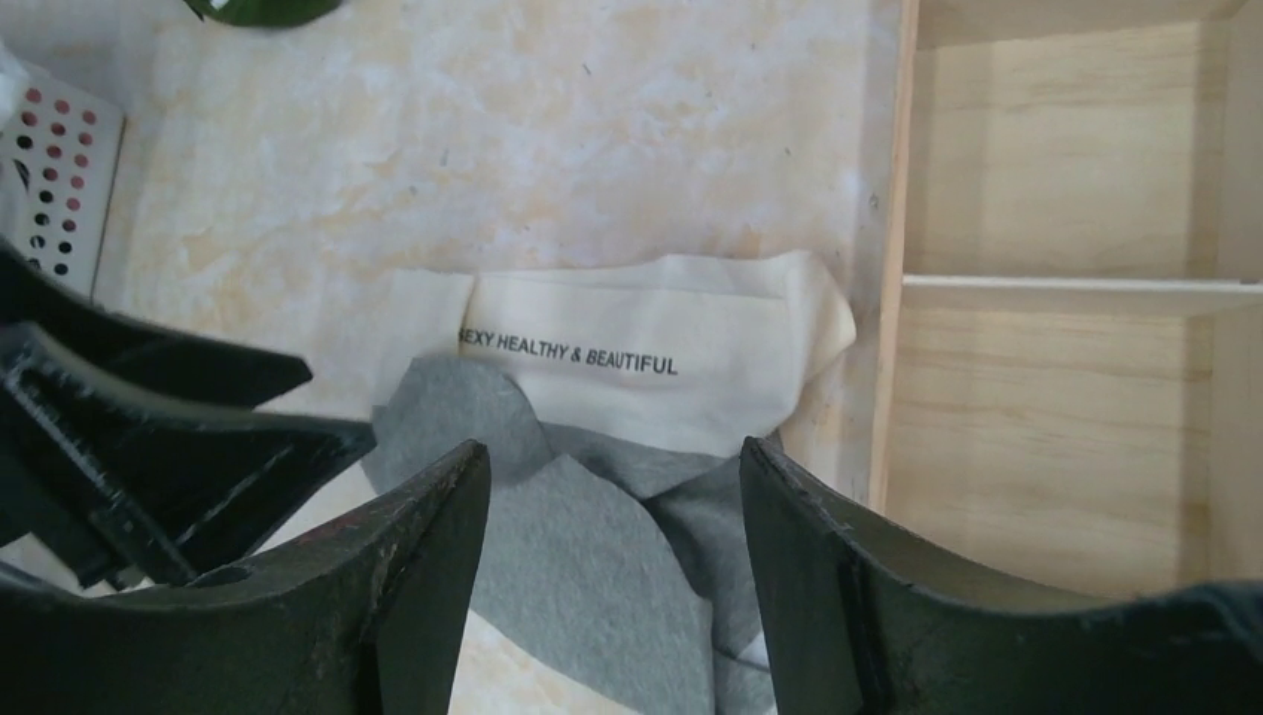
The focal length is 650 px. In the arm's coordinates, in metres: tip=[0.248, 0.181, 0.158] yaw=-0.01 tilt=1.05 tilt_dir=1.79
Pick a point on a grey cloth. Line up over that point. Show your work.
Grey cloth: at (615, 580)
Spot straight below the gripper: (736, 451)
Gap right in the picture ≈ -0.050 m
Gap up in the picture ≈ -0.057 m
Picture right, in the arm's axes = (cos(yaw), sin(yaw)) = (cos(-0.01), sin(-0.01)) = (1.000, -0.010)
Picture up, in the arm's axes = (-sin(yaw), cos(yaw)) = (0.010, 1.000)
Move = gap right × picture right + gap up × picture up = -0.050 × (1.000, -0.010) + (-0.057) × (0.010, 1.000) = (-0.051, -0.057) m
Goal = tip + move = (0.248, 0.181) + (-0.051, -0.057) = (0.197, 0.124) m
Length of the move = √((-0.051)² + (-0.057)²) = 0.076 m
Lined up already (within 0.02 m)? 0.076 ≥ 0.02, so no
